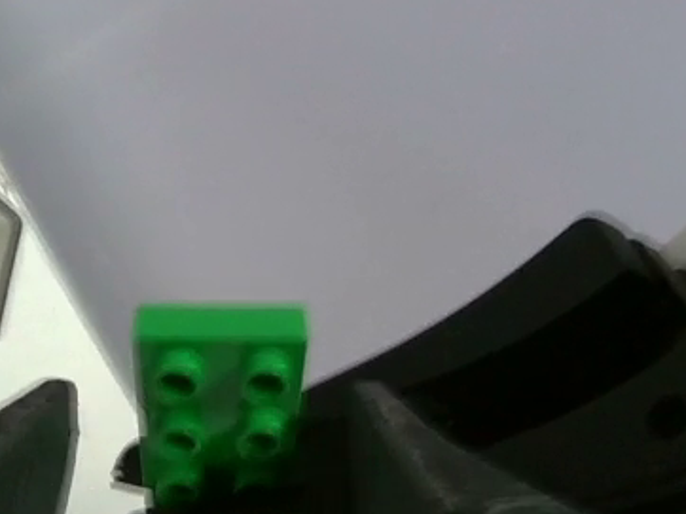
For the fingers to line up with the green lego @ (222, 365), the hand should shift 0.003 meters right.
